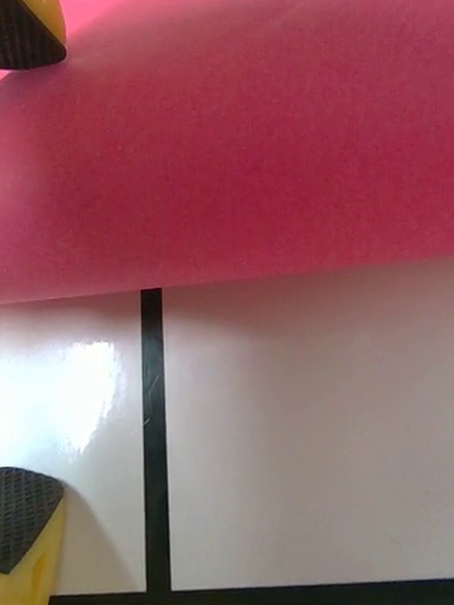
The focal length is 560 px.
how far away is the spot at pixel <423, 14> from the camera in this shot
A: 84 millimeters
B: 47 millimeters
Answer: A
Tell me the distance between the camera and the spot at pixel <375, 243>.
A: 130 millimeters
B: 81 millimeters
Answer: B
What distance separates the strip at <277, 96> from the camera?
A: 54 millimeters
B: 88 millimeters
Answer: B
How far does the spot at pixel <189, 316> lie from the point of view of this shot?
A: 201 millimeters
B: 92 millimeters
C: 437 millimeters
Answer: B
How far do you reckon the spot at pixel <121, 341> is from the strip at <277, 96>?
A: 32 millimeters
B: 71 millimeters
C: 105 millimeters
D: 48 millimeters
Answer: D
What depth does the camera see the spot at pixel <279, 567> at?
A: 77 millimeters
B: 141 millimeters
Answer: A
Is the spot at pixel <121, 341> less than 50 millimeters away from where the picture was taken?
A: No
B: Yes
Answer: A
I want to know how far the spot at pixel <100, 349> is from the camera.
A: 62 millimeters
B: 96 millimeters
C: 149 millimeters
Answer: B
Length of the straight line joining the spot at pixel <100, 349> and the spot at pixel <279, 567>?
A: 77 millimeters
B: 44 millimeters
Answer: B
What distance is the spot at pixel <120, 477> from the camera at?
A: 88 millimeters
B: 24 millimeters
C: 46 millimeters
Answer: A
